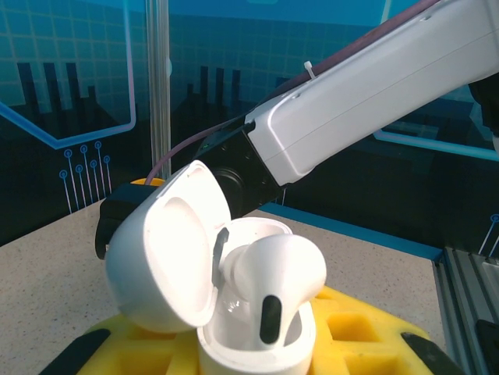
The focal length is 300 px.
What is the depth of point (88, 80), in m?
0.61
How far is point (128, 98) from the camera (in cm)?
71.6
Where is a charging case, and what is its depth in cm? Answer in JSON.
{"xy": [160, 253], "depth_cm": 5.2}
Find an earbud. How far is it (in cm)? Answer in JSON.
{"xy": [276, 273], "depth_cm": 5.4}
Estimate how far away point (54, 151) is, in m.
0.58
